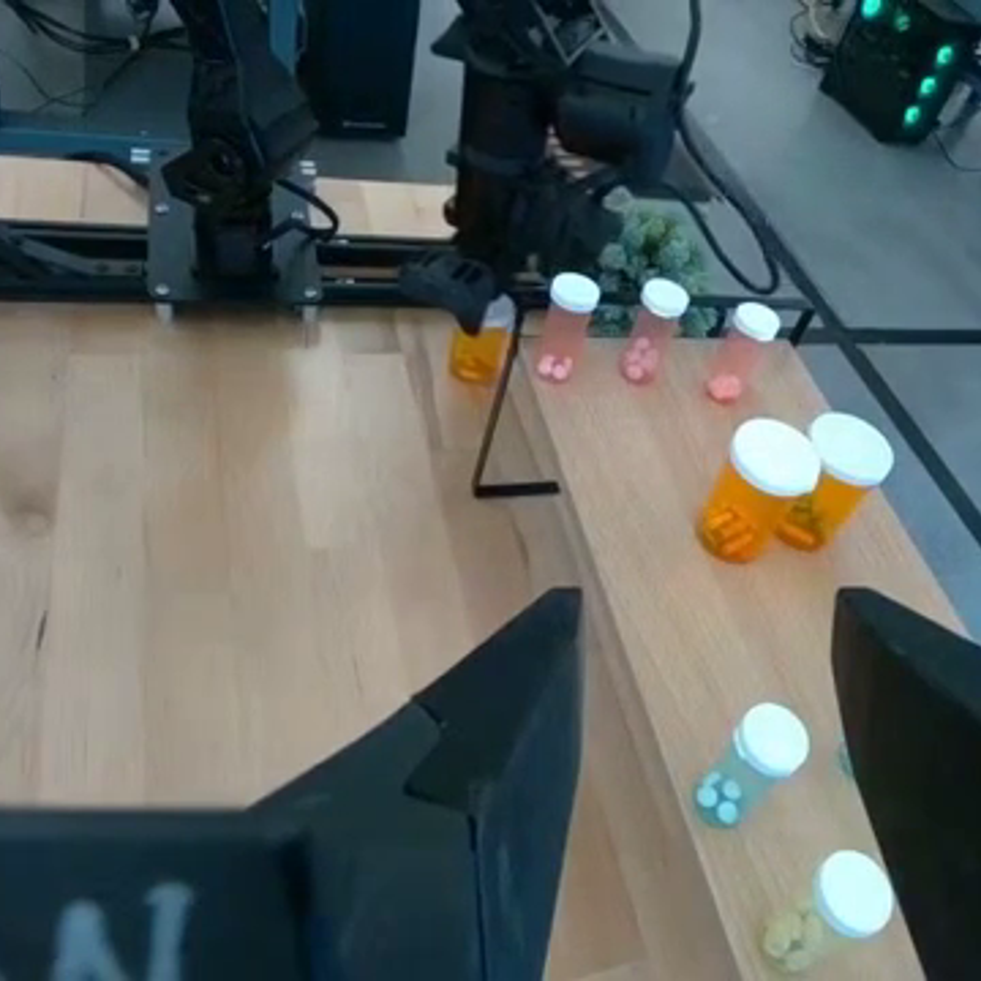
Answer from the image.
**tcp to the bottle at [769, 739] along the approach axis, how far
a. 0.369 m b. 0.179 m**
b

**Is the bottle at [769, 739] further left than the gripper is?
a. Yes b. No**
b

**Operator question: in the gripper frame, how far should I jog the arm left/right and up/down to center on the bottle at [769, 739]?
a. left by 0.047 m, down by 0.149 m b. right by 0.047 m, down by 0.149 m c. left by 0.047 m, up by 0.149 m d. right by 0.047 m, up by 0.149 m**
b

